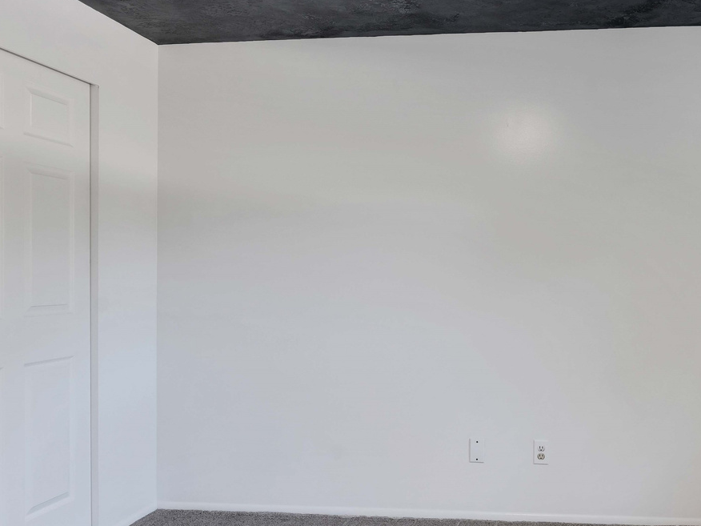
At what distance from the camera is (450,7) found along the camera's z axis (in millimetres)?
3256

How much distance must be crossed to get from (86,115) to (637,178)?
2.58m

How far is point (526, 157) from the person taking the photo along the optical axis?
3430mm

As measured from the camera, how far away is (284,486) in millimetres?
3716

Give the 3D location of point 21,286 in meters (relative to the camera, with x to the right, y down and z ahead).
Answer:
(-1.26, 0.11, 3.10)

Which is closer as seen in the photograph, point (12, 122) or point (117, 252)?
point (12, 122)

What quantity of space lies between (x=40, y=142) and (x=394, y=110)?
156cm

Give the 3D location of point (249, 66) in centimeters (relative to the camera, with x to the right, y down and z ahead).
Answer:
(-47, -100, 387)

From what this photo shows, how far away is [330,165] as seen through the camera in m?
3.73

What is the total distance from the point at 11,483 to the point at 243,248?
1.47 meters

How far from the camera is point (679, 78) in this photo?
3.23m

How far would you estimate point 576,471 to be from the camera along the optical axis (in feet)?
10.8

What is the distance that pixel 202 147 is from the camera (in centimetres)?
392

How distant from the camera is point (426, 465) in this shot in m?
3.52

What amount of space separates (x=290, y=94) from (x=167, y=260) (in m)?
1.09

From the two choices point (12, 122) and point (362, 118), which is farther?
point (362, 118)

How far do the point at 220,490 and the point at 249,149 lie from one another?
1791 millimetres

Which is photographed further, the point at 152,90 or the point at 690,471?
the point at 152,90

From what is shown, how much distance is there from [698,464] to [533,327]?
106 cm

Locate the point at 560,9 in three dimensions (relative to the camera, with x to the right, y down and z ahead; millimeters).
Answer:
(979, -1157, 3158)

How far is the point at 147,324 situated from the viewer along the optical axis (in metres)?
3.87
